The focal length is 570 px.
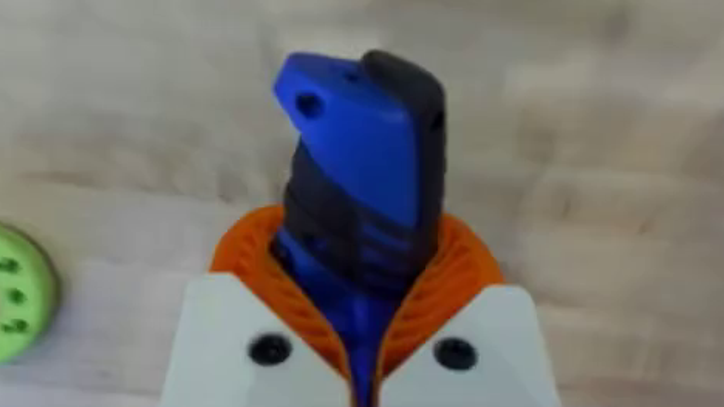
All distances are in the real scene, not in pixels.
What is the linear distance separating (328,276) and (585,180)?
25.7 centimetres

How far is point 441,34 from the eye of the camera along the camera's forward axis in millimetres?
347

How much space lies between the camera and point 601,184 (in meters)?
0.373

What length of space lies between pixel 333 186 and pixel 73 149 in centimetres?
25.1

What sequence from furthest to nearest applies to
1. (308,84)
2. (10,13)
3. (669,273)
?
(669,273) → (10,13) → (308,84)

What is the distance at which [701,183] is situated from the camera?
0.377 m

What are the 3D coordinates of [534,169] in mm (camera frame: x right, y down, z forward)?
(111, -22, 368)

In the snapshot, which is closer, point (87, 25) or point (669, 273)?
point (87, 25)

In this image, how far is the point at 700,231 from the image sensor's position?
1.257 feet

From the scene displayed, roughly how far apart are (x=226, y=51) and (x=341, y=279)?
220 mm

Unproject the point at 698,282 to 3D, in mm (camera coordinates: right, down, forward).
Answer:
(228, 54, 390)

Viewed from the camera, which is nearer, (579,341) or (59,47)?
(59,47)

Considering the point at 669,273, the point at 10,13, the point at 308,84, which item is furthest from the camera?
the point at 669,273

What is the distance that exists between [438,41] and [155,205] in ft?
0.671

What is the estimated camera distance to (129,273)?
1.190 feet

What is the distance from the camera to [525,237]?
37.6 cm

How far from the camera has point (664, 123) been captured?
1.205 feet

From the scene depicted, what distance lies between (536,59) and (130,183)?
264mm

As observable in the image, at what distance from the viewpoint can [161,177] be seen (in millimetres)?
353

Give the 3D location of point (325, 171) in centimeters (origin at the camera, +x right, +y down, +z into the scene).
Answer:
(-1.1, -0.9, 16.4)

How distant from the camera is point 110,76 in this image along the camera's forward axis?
0.339 meters

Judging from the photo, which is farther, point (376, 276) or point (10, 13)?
point (10, 13)

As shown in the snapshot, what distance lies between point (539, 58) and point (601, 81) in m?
0.043
